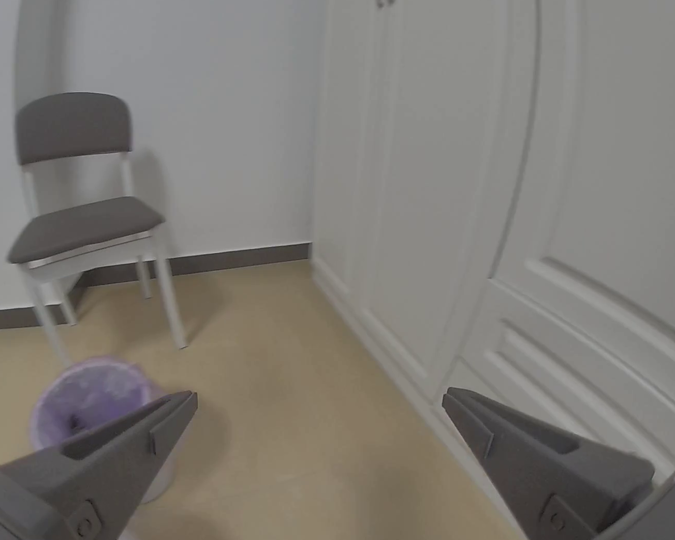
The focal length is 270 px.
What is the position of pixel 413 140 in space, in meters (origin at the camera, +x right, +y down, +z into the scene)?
(0.168, -0.279, 0.536)

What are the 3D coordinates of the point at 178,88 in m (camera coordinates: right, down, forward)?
(-0.603, -0.699, 0.797)

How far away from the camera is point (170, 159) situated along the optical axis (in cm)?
91.2

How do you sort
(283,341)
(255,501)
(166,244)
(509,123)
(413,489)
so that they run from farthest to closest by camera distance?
(166,244), (283,341), (413,489), (255,501), (509,123)

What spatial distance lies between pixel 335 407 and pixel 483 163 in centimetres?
65.3

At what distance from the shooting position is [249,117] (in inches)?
38.63

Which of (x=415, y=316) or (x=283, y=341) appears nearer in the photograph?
(x=415, y=316)

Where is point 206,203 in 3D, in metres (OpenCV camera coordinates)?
(-0.569, -0.290, 1.063)

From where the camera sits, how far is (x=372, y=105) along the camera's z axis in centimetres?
63.1

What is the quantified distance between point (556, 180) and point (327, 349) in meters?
0.758

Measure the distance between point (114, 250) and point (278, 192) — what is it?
0.797 m

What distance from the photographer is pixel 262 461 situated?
0.511 metres

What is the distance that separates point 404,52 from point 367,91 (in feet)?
0.522

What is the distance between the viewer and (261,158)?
1.086 m

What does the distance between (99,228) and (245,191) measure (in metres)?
0.710

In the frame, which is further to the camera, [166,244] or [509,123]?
[166,244]

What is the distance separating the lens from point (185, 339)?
31.53 inches

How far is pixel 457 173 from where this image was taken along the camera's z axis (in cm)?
45.6

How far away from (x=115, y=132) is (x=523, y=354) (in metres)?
1.204

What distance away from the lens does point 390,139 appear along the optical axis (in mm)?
602

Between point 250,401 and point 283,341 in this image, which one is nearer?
point 250,401

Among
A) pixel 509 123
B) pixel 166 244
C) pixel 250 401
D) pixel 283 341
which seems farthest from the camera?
pixel 166 244

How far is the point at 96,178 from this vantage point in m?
0.787
